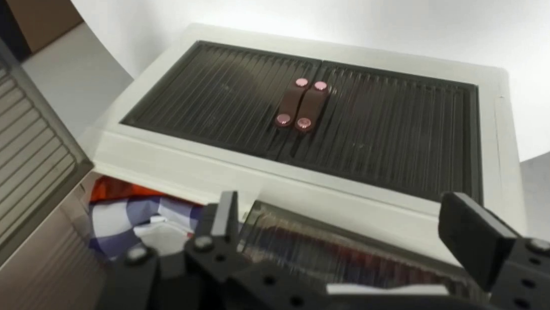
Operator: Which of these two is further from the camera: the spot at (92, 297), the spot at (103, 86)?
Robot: The spot at (103, 86).
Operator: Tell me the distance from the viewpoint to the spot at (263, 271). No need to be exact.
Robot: Approximately 4 inches.
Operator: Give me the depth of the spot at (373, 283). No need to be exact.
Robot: Approximately 12 inches.
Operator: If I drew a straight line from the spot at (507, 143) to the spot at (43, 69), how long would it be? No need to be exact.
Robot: Approximately 47 inches.
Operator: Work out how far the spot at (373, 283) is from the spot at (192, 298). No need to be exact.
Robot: Approximately 10 inches.
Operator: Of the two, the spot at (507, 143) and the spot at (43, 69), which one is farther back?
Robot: The spot at (43, 69).
